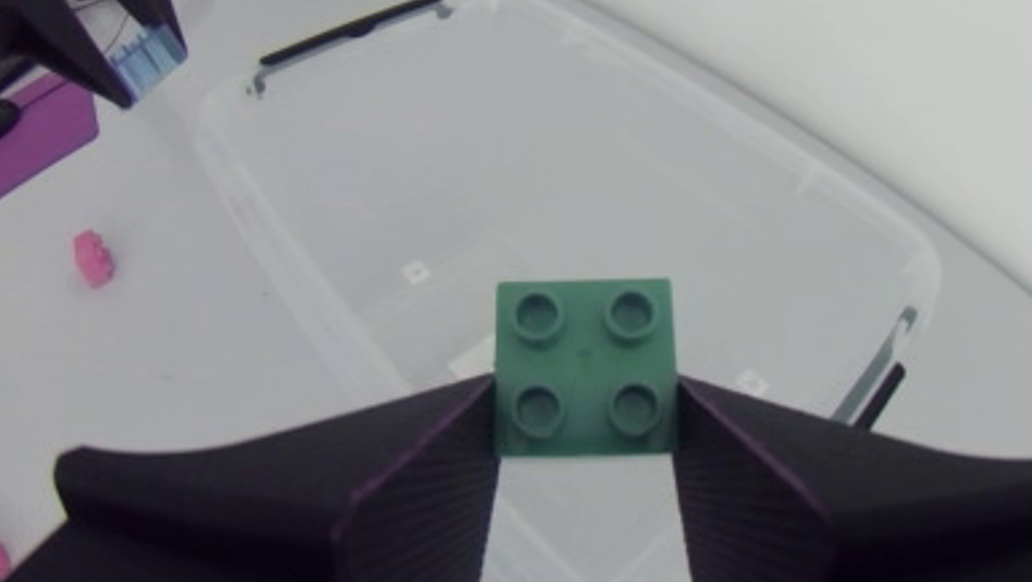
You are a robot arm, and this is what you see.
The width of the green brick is 3.0 cm.
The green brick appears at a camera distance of 10.1 cm.
